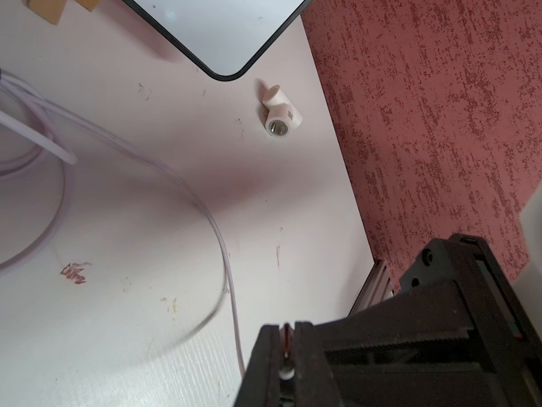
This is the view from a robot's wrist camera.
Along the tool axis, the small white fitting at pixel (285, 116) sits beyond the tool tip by 0.351 m.
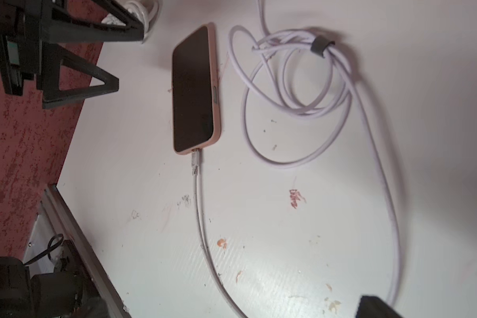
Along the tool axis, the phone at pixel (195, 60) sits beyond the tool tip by 0.306 m.
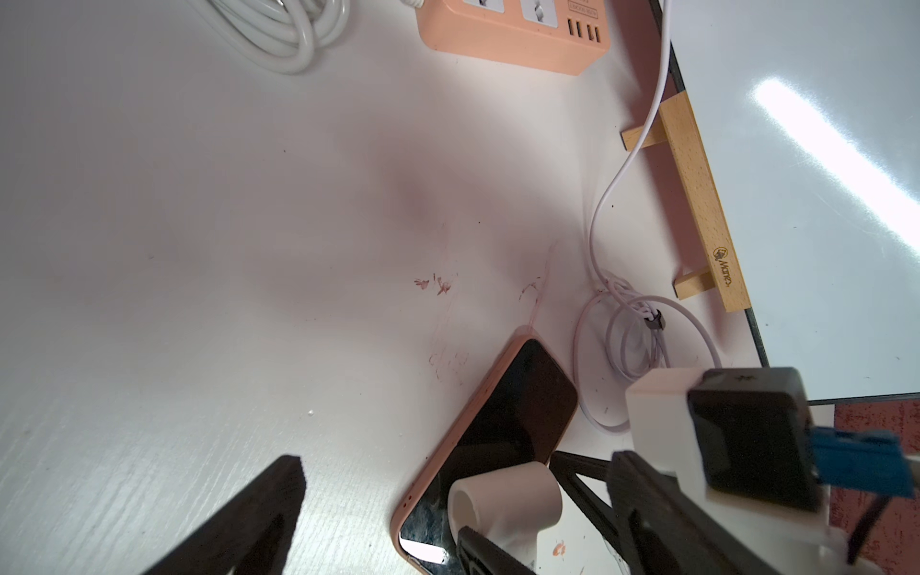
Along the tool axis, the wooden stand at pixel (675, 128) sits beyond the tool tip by 0.236 m.
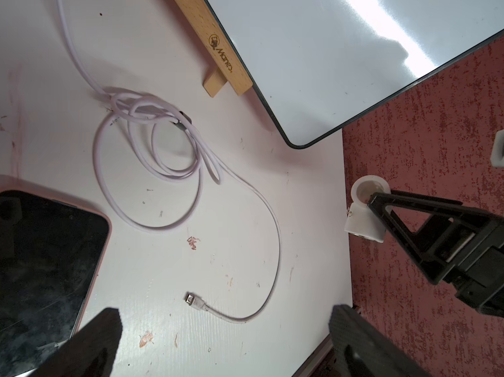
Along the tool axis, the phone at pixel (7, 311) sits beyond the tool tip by 0.028 m.
